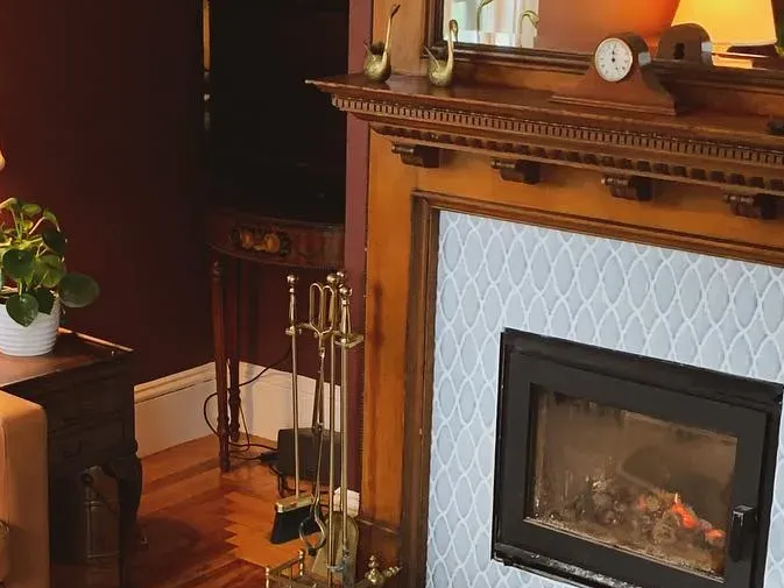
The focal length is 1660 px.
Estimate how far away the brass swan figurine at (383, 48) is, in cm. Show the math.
Edge pixels: (391, 7), (382, 83)
Real span ≈ 17.5 cm
Span in the image = sqrt((391 - 382)^2 + (83 - 7)^2) = 77 px
Distance from the camera = focal length * real span / span in the image = 1660 * 17.5 / 77 = 377.3 cm
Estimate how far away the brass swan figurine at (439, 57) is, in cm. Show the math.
Edge pixels: (449, 20), (444, 87)
Real span ≈ 15.1 cm
Span in the image = sqrt((449 - 444)^2 + (87 - 20)^2) = 67 px
Distance from the camera = focal length * real span / span in the image = 1660 * 15.1 / 67 = 374.1 cm
